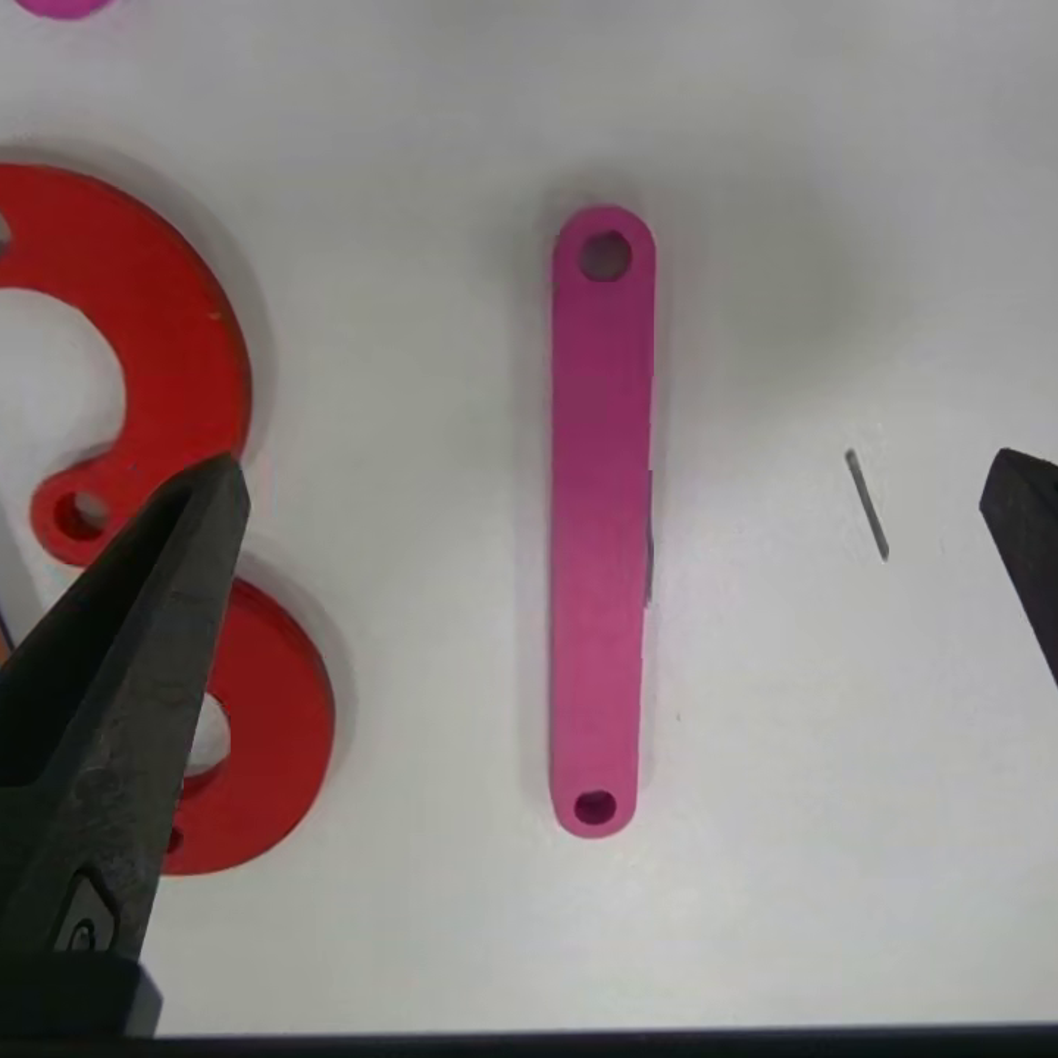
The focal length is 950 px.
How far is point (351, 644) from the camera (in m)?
0.192
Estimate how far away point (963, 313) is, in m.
0.174
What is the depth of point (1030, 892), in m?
0.224
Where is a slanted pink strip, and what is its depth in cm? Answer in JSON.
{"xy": [601, 513], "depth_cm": 17.5}
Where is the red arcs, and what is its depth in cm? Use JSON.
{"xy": [135, 368], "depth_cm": 16.2}
